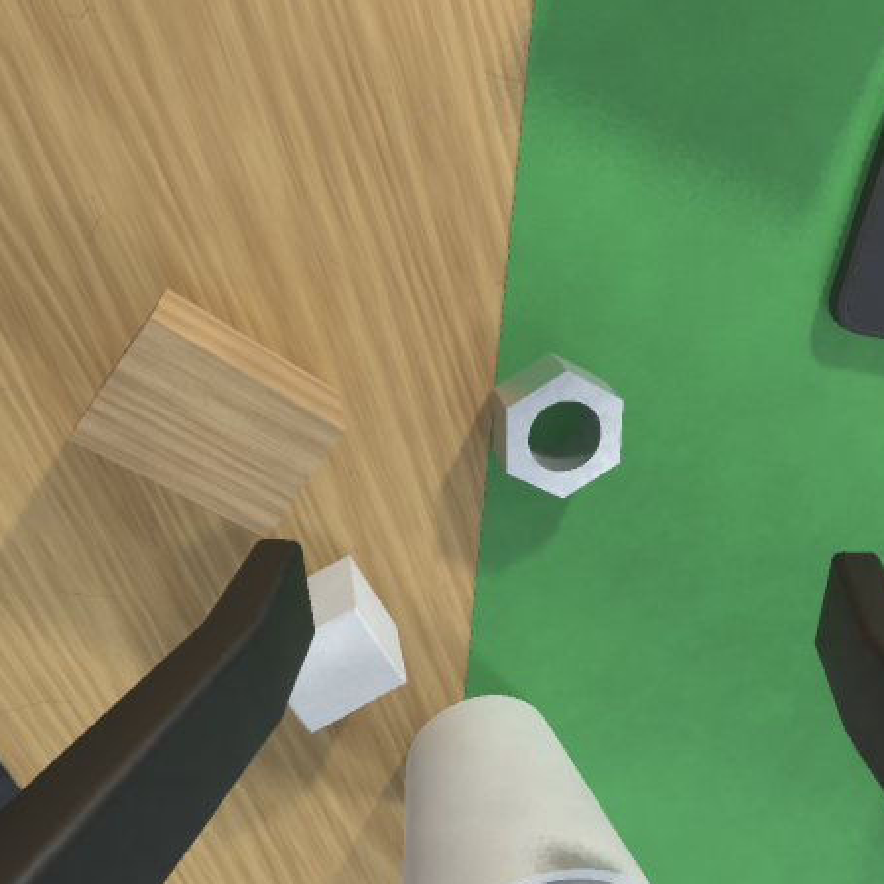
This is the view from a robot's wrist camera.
Operator here: in the gripper camera, should I jog up or down to aim at the cup?

down

Operator here: in the gripper camera, should I jog up or down to aim at the block located at x=213, y=416?

up

Operator here: in the gripper camera, should I jog up or down to aim at the block located at x=345, y=648?

down

